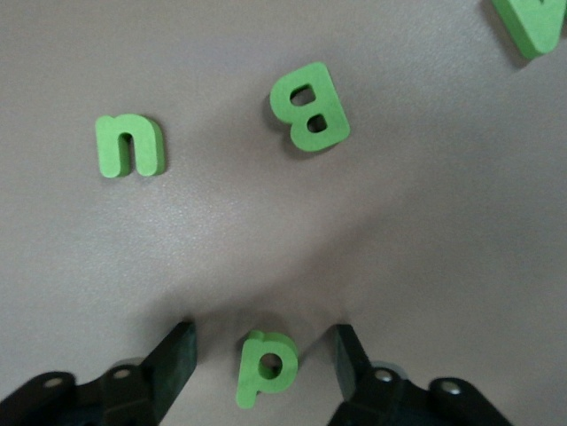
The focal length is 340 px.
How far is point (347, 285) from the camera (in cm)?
14.6
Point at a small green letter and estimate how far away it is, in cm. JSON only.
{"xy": [257, 377], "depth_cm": 14.5}
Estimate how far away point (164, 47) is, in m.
0.13
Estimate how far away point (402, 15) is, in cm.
13.3
